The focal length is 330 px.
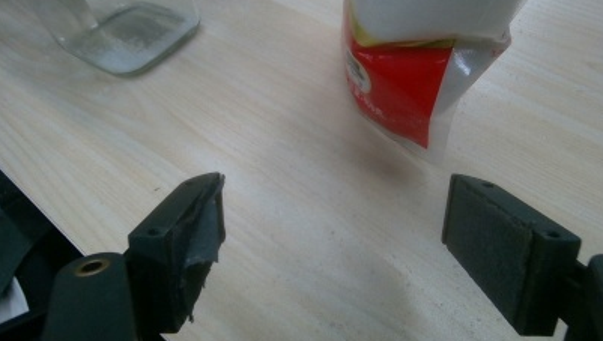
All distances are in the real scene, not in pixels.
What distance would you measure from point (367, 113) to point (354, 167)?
28mm

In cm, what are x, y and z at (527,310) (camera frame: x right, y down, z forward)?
(4.7, 2.9, 6.7)

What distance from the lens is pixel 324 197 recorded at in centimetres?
15.2

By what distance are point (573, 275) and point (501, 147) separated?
4.64 inches

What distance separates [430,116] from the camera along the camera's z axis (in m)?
0.126

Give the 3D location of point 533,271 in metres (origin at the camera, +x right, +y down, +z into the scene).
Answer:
(0.047, 0.020, 0.065)

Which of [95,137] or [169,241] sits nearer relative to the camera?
[169,241]

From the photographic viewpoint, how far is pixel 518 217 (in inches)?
2.78

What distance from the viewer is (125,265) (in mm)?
63

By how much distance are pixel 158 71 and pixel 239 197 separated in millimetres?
103

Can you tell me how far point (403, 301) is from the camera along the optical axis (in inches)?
5.03

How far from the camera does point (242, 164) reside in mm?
161

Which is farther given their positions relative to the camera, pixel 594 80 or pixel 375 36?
pixel 594 80

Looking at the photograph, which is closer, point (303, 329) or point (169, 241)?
point (169, 241)

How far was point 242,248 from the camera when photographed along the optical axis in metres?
0.139

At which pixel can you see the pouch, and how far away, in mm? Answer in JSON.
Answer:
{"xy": [417, 63], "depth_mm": 115}

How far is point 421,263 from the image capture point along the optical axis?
136 millimetres

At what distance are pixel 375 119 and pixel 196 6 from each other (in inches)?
6.28
